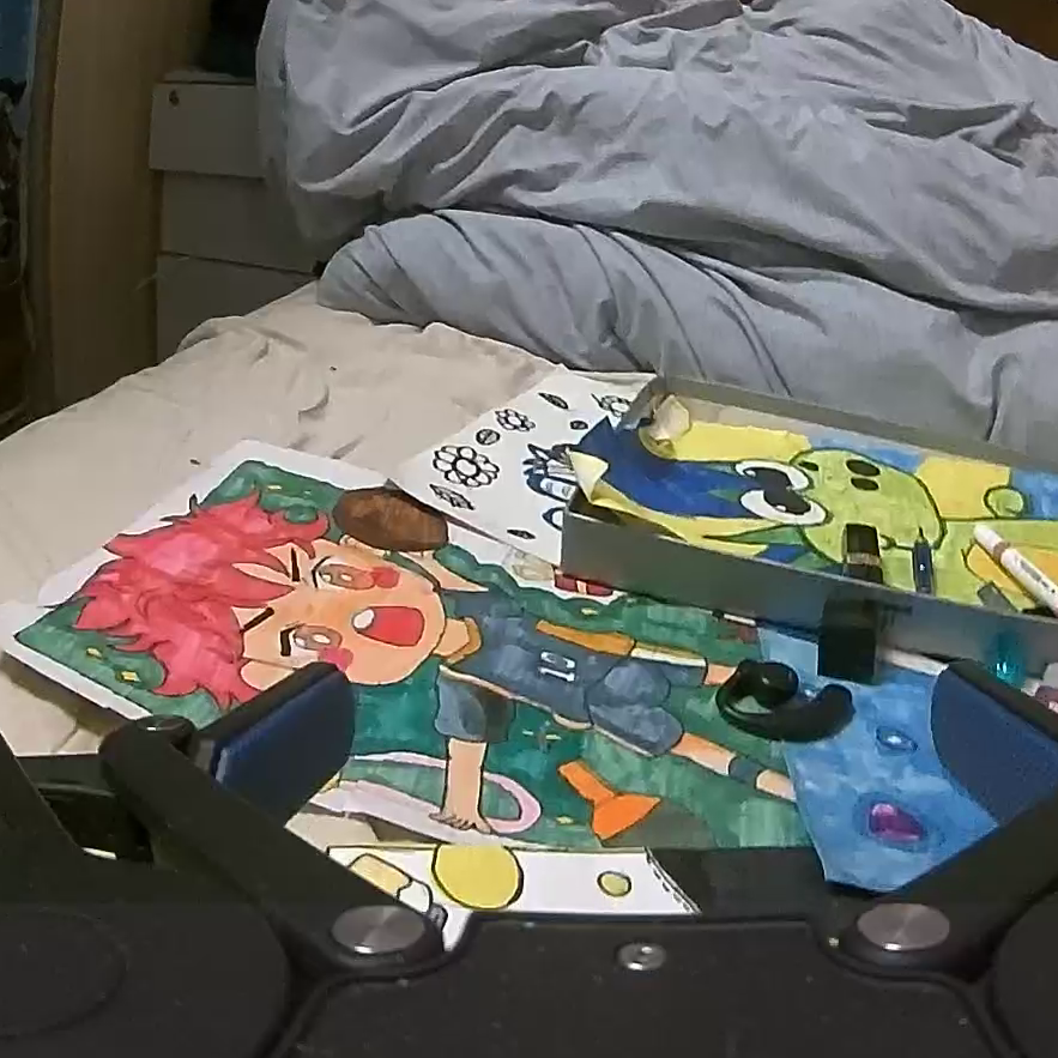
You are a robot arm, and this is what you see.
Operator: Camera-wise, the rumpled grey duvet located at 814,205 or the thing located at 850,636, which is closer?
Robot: The thing located at 850,636
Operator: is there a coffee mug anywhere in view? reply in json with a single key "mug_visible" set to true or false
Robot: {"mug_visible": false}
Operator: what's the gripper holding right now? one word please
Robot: nothing
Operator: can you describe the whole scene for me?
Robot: several colorful marker-style drawings are spread out on a bed with a cream sheet, including a pink-haired cartoon character and a green creature with big eyes. a shallow grey open container sits on the right with some pens and a drawing in it, and a curled black object lies nearby. behind them is a rumpled grey blanket, with white drawers off to the left.
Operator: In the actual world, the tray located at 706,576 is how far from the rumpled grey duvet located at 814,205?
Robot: 0.380 meters
